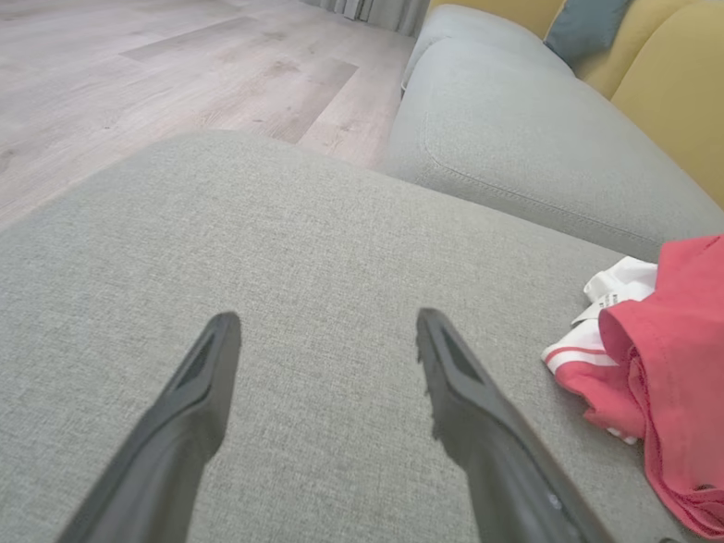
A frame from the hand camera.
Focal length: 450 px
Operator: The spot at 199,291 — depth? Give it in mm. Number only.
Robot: 241
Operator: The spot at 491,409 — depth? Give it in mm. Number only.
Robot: 75
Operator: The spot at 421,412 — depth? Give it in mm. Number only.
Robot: 218
